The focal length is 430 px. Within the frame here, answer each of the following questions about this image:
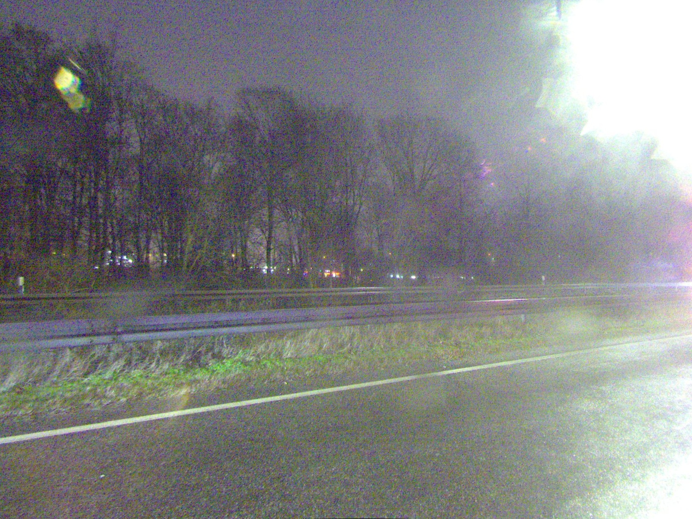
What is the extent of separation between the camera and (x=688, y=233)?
14.2 metres

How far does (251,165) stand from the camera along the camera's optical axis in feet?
73.3

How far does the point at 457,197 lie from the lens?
139ft

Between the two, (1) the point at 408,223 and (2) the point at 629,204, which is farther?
(2) the point at 629,204

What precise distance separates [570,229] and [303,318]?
52810mm

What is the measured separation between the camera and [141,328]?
5.40 m

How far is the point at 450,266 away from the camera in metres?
42.5

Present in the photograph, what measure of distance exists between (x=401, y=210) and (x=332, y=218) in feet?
15.2

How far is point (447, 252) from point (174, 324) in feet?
129

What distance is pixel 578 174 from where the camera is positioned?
60.5 meters

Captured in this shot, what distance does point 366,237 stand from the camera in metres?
38.1

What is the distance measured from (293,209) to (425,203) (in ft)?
24.7

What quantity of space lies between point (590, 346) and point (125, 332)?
290 inches

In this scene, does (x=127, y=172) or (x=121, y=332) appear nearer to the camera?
(x=121, y=332)

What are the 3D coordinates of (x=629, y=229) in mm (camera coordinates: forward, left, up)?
(34234, -23422, 2343)

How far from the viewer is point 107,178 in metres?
31.3

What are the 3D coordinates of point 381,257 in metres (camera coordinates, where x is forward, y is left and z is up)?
(38.54, -3.29, 0.13)

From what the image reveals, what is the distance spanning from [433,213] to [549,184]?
39394 mm

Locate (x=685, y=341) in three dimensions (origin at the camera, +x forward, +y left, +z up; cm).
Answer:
(802, -660, -152)

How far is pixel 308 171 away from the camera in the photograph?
23.9 m

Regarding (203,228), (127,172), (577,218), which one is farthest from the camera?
(577,218)

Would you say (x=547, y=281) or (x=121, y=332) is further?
(x=547, y=281)

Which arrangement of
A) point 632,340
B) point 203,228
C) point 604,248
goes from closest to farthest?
point 632,340, point 203,228, point 604,248
